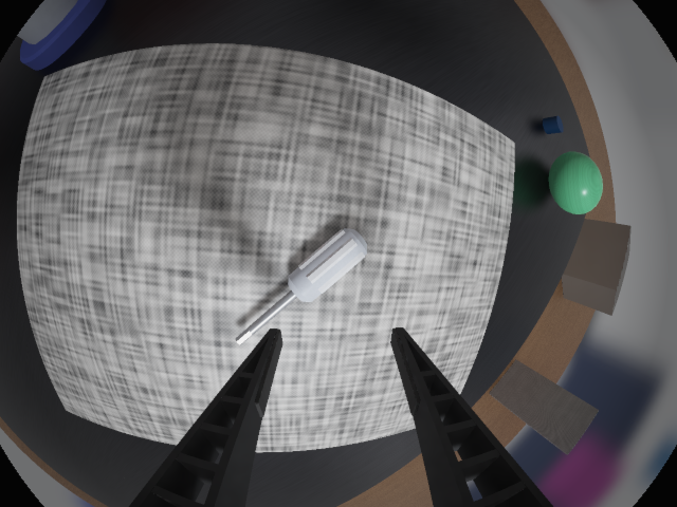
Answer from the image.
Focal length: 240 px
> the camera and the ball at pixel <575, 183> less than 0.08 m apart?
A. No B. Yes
A
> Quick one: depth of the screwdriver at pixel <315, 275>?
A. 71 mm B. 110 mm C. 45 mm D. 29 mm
B
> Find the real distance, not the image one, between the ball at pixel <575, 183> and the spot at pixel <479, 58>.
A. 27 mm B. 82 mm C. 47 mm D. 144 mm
D
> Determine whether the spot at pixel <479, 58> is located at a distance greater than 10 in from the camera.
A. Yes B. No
B
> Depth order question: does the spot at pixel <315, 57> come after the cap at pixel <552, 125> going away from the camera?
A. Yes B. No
B
